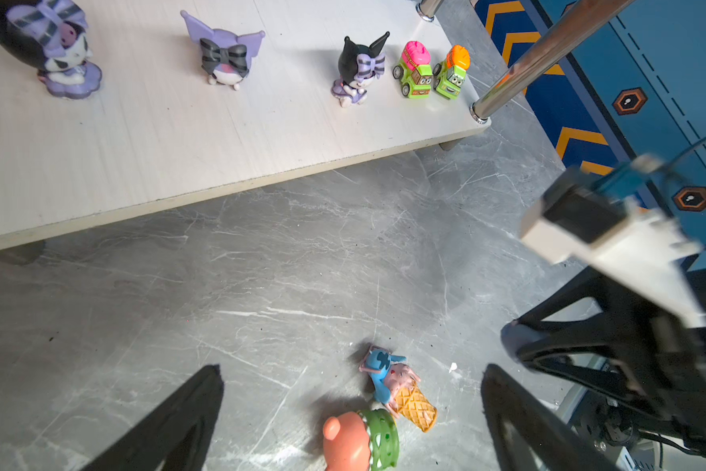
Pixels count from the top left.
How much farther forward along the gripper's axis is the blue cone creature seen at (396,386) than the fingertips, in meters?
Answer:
About 0.089 m along the axis.
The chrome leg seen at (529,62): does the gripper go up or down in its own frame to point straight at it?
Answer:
For pointing at the chrome leg seen at (529,62), the required vertical shift in the end effector's frame is up.
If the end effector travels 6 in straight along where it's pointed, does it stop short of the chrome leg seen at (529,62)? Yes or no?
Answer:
yes
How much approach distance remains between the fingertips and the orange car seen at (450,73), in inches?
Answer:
11.6 in from the fingertips.
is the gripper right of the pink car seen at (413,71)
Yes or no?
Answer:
no
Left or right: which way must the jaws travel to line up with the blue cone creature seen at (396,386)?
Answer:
Pretty sure it's right.
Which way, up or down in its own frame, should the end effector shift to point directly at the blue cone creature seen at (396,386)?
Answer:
It's down in the gripper's frame.
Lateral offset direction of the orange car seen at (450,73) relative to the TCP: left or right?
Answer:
For the orange car seen at (450,73), it's right.
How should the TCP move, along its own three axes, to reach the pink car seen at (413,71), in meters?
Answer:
The fingertips will meet the pink car seen at (413,71) after a gripper-frame move of 0.072 m to the right, 0.099 m up and 0.268 m forward.
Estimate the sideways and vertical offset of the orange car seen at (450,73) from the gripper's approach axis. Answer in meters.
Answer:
Go 0.121 m to the right and 0.098 m up.
